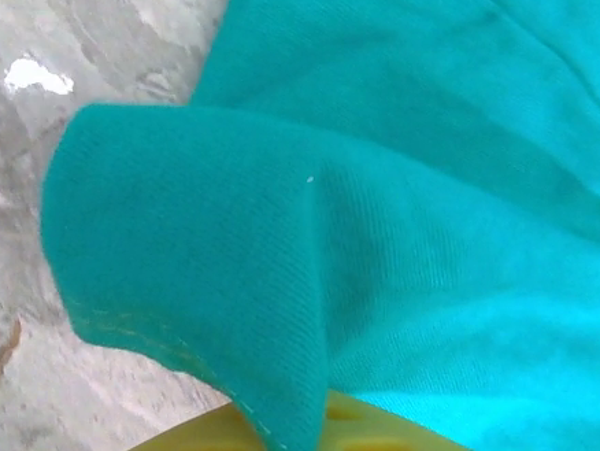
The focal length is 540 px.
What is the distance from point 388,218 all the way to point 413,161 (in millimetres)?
14

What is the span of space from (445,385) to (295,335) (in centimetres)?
7.1

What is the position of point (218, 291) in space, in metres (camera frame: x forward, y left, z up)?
(0.072, 0.011, -0.009)

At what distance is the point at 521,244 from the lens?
11.5 cm

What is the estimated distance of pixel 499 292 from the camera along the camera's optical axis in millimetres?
117

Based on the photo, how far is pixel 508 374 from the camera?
12.9 centimetres

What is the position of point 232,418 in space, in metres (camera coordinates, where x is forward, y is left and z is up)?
(0.077, 0.010, -0.028)

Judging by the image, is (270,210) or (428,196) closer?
(270,210)

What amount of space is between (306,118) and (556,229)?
6.1 cm

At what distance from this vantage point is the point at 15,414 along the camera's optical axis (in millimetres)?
126

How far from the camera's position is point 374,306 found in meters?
0.108

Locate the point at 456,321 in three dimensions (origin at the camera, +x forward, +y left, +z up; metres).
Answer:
(0.117, -0.034, -0.021)

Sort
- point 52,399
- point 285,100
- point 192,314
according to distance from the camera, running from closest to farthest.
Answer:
point 192,314 → point 285,100 → point 52,399

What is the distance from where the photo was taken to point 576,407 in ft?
0.457

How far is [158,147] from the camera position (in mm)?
80

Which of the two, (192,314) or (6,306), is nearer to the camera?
(192,314)

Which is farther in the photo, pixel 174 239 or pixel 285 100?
pixel 285 100

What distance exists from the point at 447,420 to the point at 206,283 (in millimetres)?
87

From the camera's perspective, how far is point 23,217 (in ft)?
0.338

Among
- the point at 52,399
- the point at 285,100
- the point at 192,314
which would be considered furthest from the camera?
the point at 52,399

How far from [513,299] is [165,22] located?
0.091m

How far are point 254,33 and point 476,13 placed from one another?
3.9cm

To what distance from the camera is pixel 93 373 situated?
122 mm
